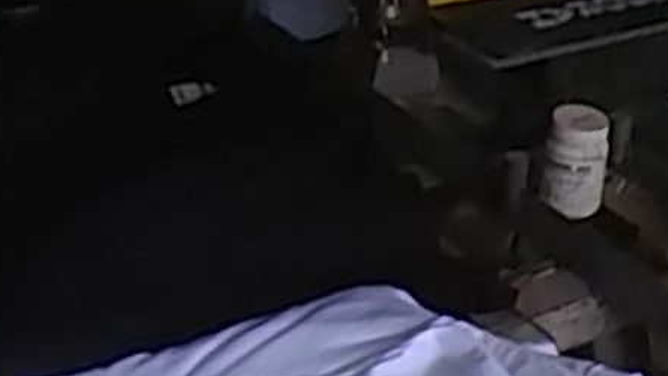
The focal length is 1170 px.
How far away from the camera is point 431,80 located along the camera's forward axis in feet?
5.10

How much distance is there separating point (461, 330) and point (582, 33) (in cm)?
129.0

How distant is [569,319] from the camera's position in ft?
3.54

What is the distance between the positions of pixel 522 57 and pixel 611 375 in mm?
1212

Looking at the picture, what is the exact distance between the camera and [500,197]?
4.030ft

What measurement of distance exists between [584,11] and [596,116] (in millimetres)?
792

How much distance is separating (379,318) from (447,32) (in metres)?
1.10

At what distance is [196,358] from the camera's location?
681mm

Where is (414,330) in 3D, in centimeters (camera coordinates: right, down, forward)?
(4.6, 8.2, 67.3)

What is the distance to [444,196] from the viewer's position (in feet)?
4.12

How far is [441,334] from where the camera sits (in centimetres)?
66.5

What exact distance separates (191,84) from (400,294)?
1.314 feet

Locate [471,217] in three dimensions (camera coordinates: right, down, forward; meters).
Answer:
(0.143, 0.030, 1.208)

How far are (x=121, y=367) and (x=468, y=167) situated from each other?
80.9 centimetres

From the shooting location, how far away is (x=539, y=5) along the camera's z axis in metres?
1.94

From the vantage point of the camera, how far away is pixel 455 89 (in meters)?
1.59

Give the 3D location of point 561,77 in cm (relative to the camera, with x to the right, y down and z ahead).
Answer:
(36.6, -17.8, 186.4)

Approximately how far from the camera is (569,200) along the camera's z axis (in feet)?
4.01
